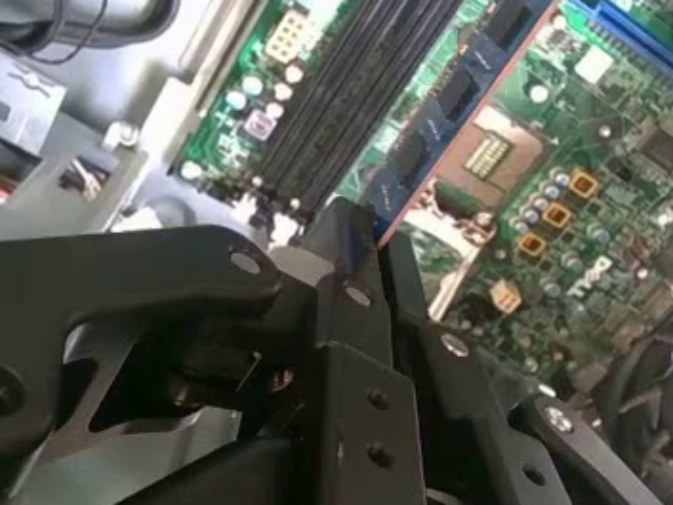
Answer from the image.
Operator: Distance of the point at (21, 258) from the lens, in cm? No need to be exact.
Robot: That's 9 cm.
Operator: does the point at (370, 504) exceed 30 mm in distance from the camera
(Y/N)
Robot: Y
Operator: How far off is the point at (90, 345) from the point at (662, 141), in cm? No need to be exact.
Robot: 32 cm or so.
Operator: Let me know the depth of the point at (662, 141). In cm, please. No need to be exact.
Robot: 34 cm or so.
